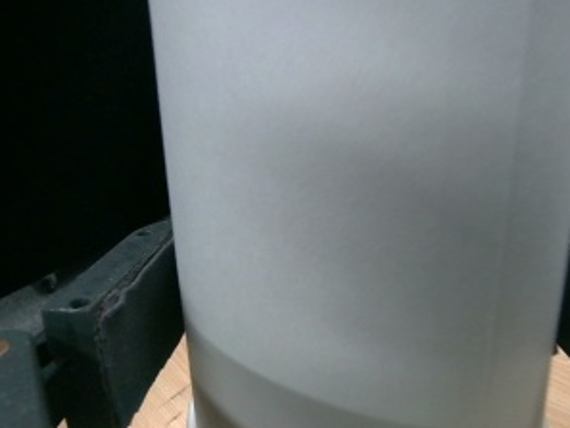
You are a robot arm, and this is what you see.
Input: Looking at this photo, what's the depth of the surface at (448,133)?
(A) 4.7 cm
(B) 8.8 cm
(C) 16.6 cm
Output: (A)
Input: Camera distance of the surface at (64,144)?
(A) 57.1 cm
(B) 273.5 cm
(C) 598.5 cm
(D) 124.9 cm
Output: (D)
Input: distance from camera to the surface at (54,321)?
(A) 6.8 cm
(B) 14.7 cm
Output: (A)
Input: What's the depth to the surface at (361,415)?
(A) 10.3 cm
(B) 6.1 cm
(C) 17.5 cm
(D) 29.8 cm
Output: (B)
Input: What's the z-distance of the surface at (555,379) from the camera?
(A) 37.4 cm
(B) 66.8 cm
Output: (A)
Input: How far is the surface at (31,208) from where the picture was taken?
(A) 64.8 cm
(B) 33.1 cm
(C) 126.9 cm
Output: (C)
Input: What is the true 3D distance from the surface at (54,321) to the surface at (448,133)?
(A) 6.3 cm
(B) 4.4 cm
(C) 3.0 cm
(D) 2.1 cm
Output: (A)
